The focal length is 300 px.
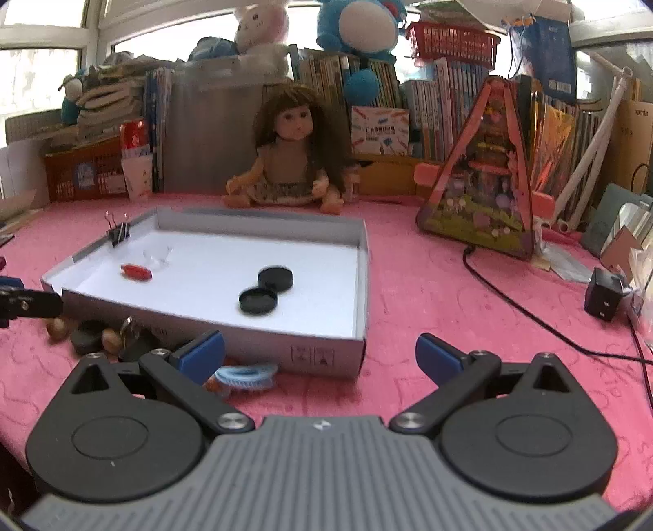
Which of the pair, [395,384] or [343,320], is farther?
[343,320]

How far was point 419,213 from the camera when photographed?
435 millimetres

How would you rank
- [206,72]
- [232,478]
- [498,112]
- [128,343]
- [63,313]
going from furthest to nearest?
[206,72], [498,112], [63,313], [128,343], [232,478]

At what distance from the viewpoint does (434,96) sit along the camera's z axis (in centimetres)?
52.8

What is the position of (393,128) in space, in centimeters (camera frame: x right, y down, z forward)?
(14.2, -26.3, 55.8)

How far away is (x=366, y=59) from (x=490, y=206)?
41.6 centimetres

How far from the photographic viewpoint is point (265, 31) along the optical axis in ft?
1.824

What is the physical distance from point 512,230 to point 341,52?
50.5cm

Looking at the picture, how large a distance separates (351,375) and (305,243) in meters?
0.218

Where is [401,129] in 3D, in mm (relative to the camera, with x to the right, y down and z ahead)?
(158, -262, 557)

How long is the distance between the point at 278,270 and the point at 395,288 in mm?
116

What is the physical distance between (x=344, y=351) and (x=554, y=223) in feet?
1.818

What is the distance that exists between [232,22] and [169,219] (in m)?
0.641

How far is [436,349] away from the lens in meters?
0.105

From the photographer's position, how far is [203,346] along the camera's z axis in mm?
104

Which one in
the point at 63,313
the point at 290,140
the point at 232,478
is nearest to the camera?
the point at 232,478

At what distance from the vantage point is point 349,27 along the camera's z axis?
0.510 meters

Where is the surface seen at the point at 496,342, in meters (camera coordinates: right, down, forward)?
(0.146, 0.068, 0.219)

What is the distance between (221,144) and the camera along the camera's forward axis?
0.593 m

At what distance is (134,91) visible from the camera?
0.525 meters

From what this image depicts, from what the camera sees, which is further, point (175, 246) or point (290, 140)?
point (290, 140)

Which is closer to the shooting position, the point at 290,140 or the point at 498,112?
the point at 498,112

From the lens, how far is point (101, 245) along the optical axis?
0.292 m
